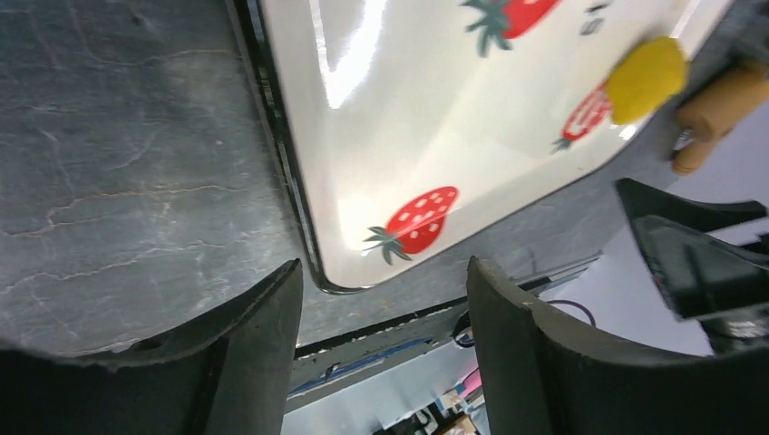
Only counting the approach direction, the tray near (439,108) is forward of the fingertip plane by 2.6 inches.
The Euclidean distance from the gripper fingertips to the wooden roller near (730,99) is 14.5 inches.
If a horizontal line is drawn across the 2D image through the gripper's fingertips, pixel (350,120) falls above it.
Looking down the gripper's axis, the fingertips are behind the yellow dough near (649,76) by 4.8 inches.
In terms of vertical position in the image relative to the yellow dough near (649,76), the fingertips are further down.
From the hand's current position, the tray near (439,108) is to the right.
